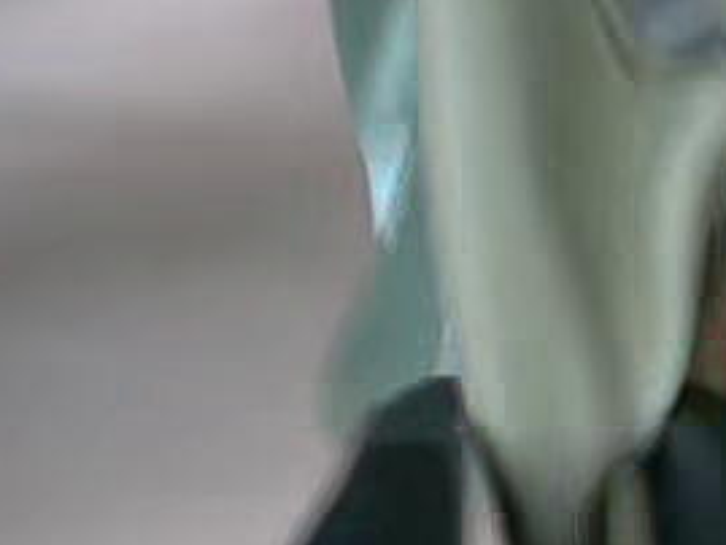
From the look of it, the point at column 638, row 31 is 11.3 centimetres from the camera.
The camera's distance to the point at column 667, row 152 comes out to 10.0 centimetres.
The range from the camera to the point at column 713, row 249 is 9.3 centimetres.
From the look of it, the point at column 506, row 206 is 9.0 centimetres from the camera.
In this image, the depth of the point at column 530, row 397 is roughly 8.2 centimetres.
